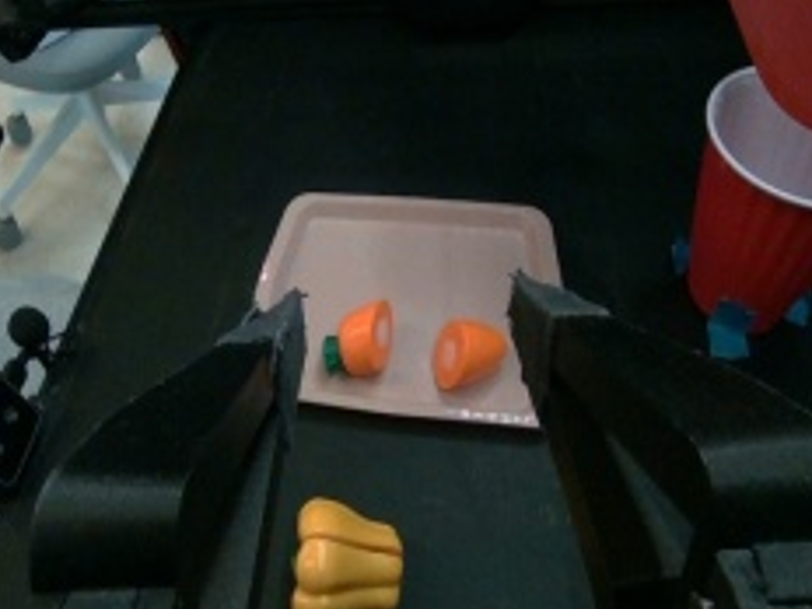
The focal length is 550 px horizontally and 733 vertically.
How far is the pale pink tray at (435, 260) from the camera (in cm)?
38.2
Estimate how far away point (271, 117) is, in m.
0.541
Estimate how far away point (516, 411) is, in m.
0.336
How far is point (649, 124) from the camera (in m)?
0.499
